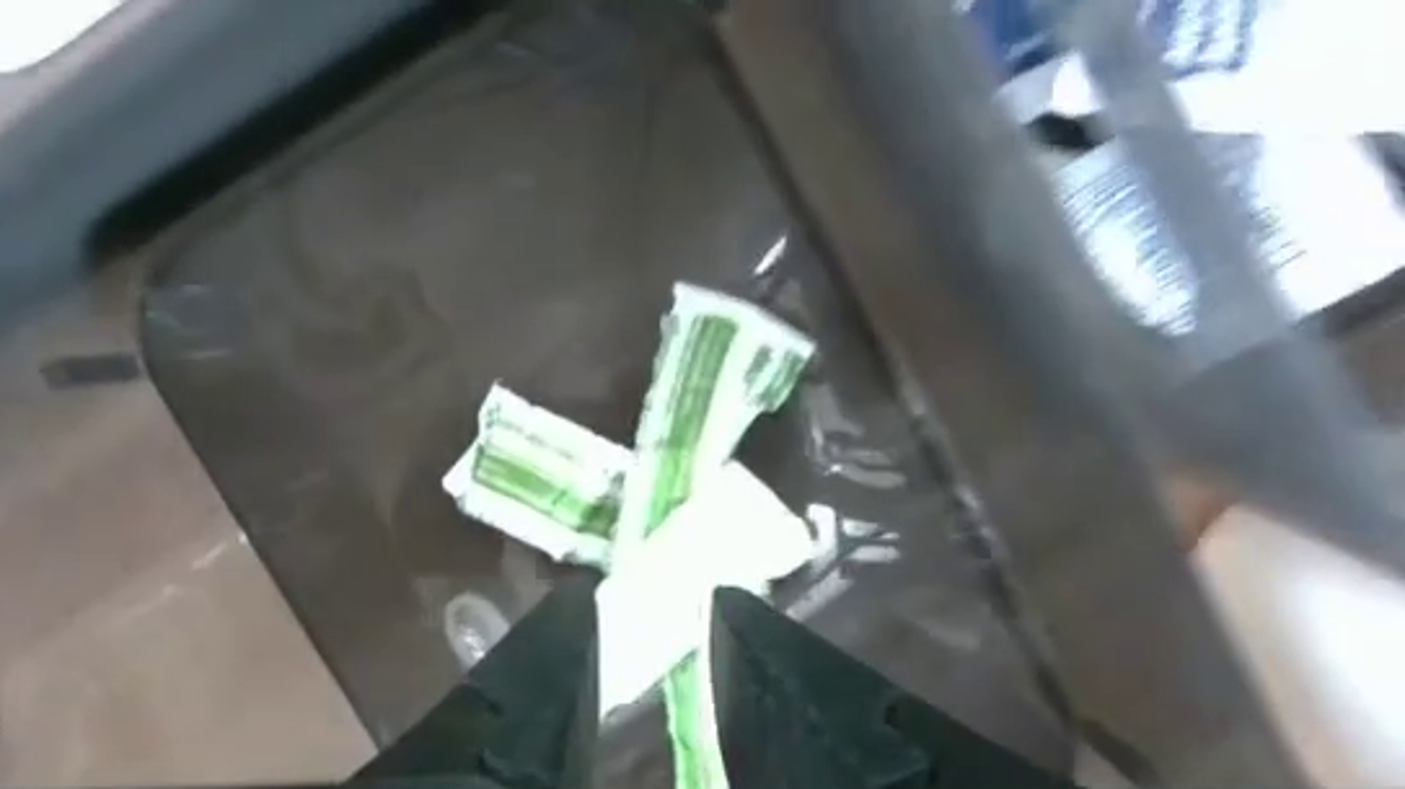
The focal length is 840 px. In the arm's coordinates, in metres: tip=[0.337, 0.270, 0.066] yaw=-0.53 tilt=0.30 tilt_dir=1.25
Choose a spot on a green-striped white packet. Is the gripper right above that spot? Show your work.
Green-striped white packet: pixel (705, 412)
Spot straight below the gripper: (656, 575)
Offset right in the image ~ 0.008 m
Offset up in the image ~ 0.028 m
Image right, in the arm's axes = (cos(yaw), sin(yaw)) = (cos(-0.53), sin(-0.53)) = (0.863, -0.506)
Image up, in the arm's axes = (-sin(yaw), cos(yaw)) = (0.506, 0.863)
Move = offset right * image right + offset up * image up = 0.008 * (0.863, -0.506) + 0.028 * (0.506, 0.863) = (0.021, 0.020) m
Goal = tip + move = (0.337, 0.270) + (0.021, 0.020) = (0.358, 0.290) m
Length of the move = sqrt(0.021**2 + 0.020**2) = 0.029 m
Lined up (within 0.02 m)? 0.029 >= 0.02, so no
